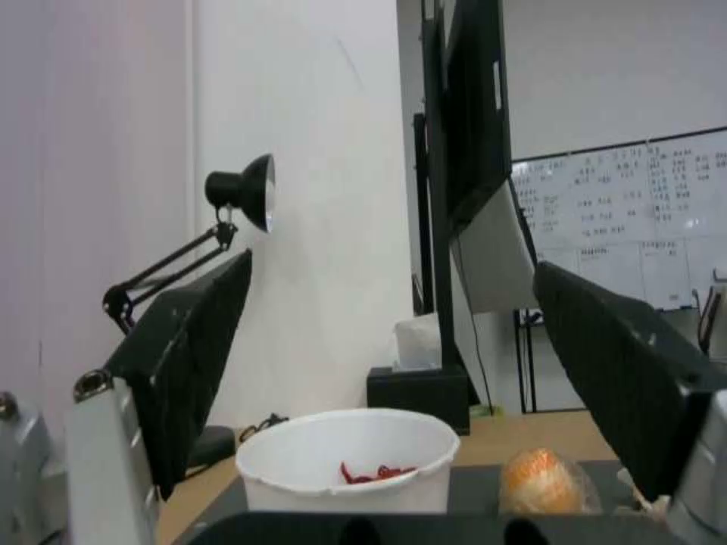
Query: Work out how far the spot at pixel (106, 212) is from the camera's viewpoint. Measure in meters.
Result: 0.92 metres
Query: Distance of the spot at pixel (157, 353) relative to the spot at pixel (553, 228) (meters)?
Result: 3.14 metres
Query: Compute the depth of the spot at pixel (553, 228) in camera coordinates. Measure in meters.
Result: 2.82 metres
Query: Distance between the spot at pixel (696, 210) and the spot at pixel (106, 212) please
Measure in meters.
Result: 3.64 metres
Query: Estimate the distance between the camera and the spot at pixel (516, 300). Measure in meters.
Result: 1.92 metres
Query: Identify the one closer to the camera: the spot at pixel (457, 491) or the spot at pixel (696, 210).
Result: The spot at pixel (457, 491)
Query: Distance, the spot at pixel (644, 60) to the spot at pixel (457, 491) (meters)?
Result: 3.48 metres
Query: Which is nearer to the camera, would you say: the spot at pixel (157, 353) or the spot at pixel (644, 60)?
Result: The spot at pixel (157, 353)
